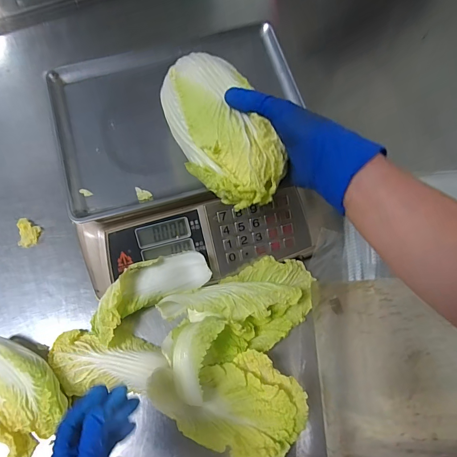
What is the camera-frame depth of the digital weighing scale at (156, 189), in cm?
49.7
